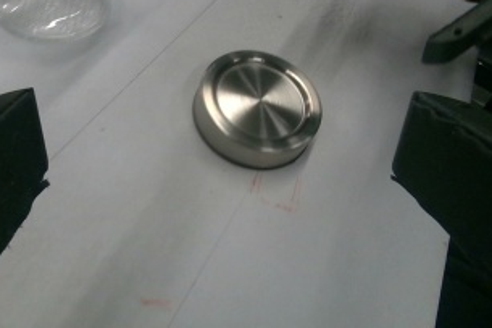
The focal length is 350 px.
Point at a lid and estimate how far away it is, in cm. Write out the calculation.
Location: (257, 109)
Endpoints: (200, 81), (313, 138)
Span in the image = sqrt((313 - 200)^2 + (138 - 81)^2) = 127 px
True span ≈ 6.9 cm
Distance = focal length * true span / span in the image = 350 * 6.9 / 127 = 19.0 cm
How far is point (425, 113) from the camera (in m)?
0.07
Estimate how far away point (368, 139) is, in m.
0.22
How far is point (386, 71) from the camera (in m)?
0.26
